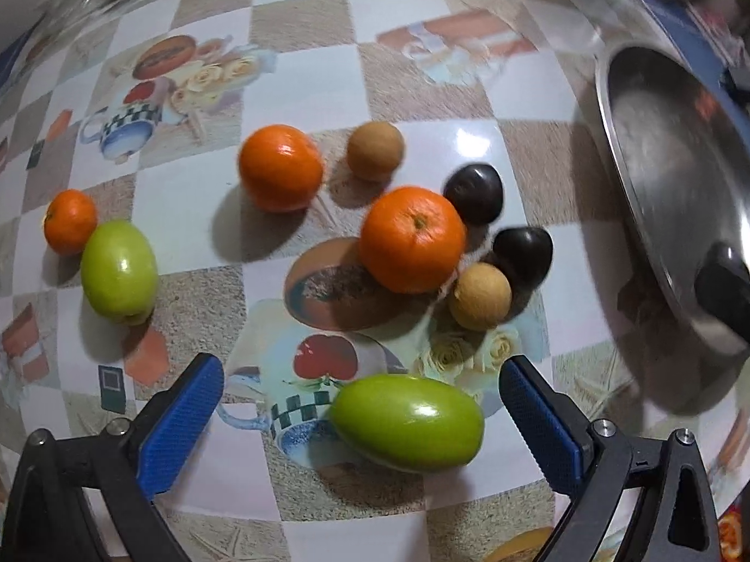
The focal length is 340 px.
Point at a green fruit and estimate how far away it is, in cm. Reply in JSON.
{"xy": [409, 423], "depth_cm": 10.1}
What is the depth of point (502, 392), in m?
0.106
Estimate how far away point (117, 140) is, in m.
0.160
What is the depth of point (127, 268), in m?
0.114
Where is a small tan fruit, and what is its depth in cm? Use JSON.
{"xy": [479, 303], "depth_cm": 11.7}
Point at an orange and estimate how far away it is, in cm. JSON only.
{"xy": [279, 160], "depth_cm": 11.8}
